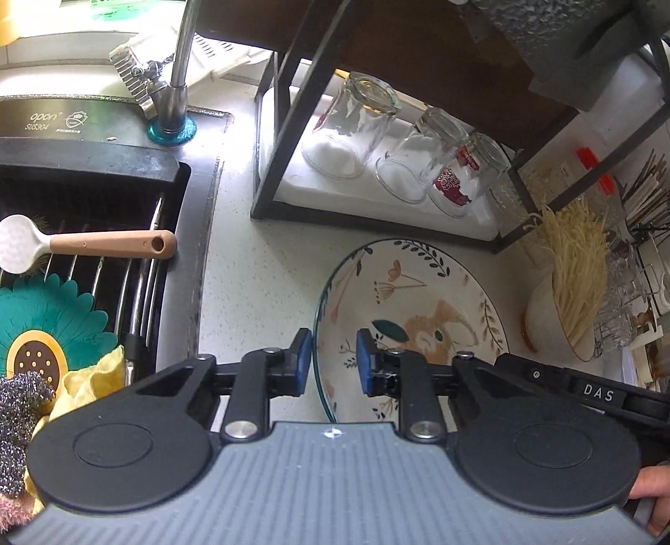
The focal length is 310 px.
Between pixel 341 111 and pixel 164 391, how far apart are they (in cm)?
24.6

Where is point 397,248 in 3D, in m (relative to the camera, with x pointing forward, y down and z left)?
(0.247, -0.012, -0.050)

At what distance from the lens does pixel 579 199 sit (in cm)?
27.3

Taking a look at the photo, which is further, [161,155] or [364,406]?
[161,155]

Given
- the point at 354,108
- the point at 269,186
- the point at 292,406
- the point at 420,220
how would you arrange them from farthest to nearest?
1. the point at 420,220
2. the point at 354,108
3. the point at 269,186
4. the point at 292,406

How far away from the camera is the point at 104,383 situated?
0.146 m

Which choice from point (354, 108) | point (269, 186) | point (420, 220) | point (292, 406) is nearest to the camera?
point (292, 406)

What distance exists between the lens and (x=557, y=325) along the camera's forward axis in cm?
24.9

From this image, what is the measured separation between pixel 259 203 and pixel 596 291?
363 millimetres

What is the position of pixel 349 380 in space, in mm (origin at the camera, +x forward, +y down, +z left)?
(196, 77, -10)

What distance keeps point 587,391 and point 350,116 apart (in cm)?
28.6

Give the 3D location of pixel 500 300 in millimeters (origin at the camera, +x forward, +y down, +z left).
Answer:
(321, 42, -189)

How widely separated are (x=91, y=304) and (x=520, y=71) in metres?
0.440

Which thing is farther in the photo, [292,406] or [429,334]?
[429,334]

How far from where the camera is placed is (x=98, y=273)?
0.227 m

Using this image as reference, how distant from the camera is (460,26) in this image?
17.5 centimetres

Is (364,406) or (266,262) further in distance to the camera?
(266,262)

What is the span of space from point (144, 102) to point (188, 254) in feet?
0.518

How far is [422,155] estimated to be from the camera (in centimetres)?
29.8

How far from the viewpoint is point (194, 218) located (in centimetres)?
21.0

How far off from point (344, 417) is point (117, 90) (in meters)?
0.358

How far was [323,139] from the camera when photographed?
10.97 inches

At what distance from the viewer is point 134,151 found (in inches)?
8.28
